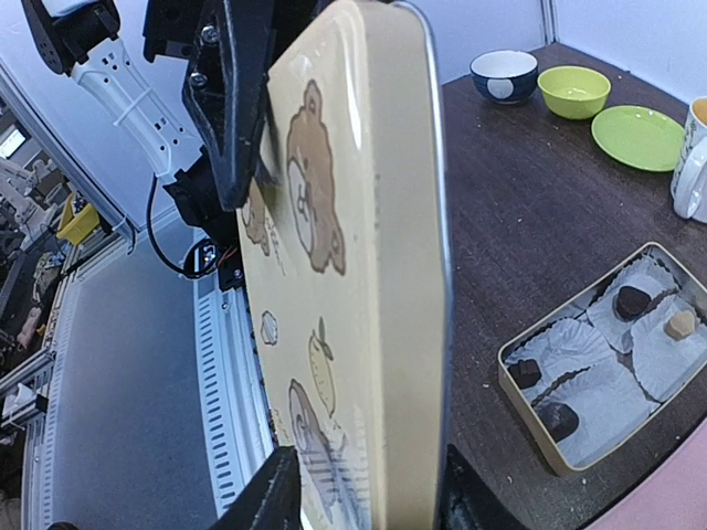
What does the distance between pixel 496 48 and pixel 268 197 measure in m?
0.80

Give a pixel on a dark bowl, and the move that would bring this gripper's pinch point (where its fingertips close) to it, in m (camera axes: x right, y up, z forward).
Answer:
[503,75], offset (0.216, 0.337, 0.398)

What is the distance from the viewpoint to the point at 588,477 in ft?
0.72

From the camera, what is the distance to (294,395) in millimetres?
119

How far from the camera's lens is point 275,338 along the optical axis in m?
0.13

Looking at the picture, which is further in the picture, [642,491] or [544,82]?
[544,82]

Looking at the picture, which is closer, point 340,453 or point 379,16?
point 379,16

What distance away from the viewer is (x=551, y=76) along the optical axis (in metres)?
0.48

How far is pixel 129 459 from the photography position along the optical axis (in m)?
0.36

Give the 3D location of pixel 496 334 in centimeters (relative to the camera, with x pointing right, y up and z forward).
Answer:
(12.7, -6.6, 32.7)

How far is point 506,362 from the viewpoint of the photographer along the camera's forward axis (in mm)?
290

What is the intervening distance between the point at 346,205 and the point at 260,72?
0.175 feet

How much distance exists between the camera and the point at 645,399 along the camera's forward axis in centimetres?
23.3

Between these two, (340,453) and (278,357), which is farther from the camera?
(278,357)

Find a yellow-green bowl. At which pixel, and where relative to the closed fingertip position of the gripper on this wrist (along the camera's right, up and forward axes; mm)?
[573, 89], offset (340, 328, 392)

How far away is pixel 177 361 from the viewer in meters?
0.43

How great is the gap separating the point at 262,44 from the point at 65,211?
1.08 metres

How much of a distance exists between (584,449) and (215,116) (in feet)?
1.05

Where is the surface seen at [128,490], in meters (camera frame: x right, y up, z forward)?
(-0.277, -0.275, 0.333)
